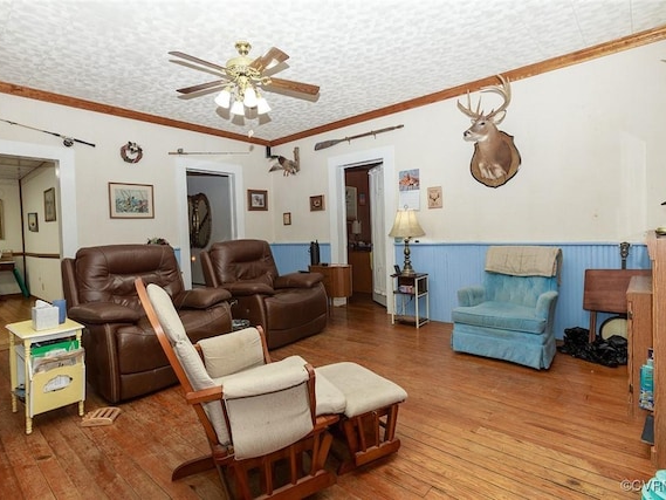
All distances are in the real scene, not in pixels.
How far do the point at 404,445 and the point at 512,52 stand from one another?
3203mm

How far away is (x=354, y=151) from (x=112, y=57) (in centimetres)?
288

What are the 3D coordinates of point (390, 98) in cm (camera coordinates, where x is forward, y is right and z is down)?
(419, 65, -173)

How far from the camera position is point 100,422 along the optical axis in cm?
214

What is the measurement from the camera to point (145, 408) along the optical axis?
7.72 ft

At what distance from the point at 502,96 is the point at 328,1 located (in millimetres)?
2037

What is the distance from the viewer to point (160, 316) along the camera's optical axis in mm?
1389

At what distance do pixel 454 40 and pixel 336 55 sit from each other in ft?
3.07

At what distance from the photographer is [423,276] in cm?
412

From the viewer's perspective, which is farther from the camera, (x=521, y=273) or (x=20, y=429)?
(x=521, y=273)

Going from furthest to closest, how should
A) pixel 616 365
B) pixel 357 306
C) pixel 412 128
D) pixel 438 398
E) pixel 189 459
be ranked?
1. pixel 357 306
2. pixel 412 128
3. pixel 616 365
4. pixel 438 398
5. pixel 189 459

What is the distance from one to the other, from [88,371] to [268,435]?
78.3 inches

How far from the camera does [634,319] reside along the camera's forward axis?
1879 millimetres

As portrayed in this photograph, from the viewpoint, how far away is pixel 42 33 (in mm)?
2536

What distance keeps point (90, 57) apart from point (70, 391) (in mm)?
2573

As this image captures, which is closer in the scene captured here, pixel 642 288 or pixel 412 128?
pixel 642 288

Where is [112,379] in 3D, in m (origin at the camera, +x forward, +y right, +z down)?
(2.32, -1.44, 0.85)

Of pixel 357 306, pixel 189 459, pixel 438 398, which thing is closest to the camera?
pixel 189 459

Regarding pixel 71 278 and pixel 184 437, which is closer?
pixel 184 437

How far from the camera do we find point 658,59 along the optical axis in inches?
116

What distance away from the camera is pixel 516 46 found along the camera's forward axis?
3068mm

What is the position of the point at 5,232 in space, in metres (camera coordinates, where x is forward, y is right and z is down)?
(6.78, -6.32, -0.34)

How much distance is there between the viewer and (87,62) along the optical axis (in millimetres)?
2980
